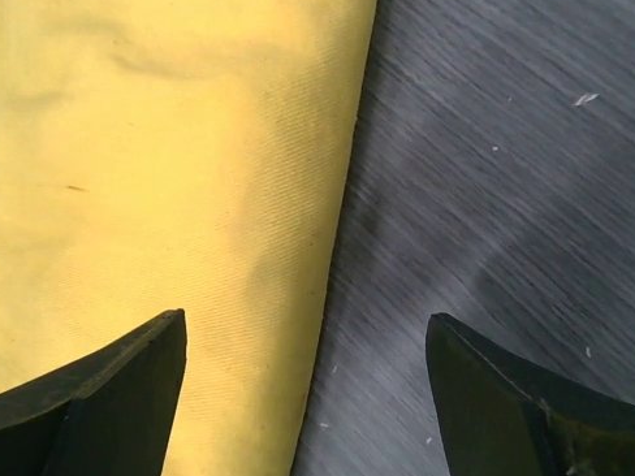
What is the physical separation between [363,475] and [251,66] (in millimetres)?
155

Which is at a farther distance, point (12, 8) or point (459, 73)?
point (12, 8)

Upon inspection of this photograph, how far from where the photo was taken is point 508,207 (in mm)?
162

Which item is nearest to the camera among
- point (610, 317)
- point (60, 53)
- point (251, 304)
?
point (610, 317)

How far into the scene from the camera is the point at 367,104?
0.596 feet

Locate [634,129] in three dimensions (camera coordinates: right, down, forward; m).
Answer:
(0.089, -0.030, 0.145)

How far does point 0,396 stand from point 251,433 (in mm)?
111

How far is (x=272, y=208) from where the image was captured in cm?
17.1

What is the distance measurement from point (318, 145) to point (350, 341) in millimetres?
74

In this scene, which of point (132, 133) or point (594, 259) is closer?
point (594, 259)

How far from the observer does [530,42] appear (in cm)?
15.6

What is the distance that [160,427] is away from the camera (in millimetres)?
124

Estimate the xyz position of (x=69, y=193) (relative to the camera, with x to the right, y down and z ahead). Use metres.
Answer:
(-0.107, -0.019, 0.220)

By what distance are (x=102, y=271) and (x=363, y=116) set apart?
0.13 m

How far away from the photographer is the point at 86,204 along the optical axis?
21.7 cm

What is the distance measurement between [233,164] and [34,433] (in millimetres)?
117

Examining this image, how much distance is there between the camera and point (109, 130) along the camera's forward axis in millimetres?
202

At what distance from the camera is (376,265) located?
7.25 inches

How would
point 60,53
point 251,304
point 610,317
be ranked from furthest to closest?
1. point 60,53
2. point 251,304
3. point 610,317

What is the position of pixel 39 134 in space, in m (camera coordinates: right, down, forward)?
(-0.122, -0.045, 0.224)

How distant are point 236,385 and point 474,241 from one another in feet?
0.32

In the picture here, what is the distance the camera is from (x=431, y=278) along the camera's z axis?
175 mm
